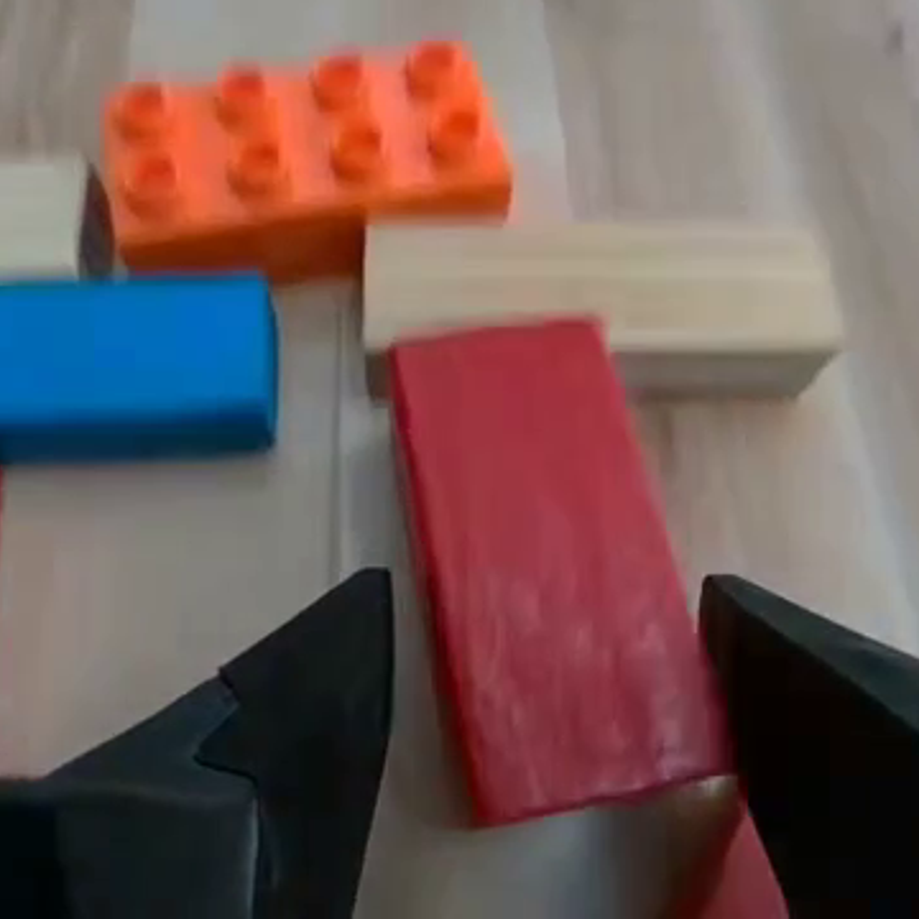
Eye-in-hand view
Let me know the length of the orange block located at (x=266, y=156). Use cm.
6.1cm.
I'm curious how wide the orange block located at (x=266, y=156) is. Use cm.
3.4cm.
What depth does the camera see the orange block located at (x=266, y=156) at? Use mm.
131mm.
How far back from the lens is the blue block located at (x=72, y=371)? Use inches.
4.7in.
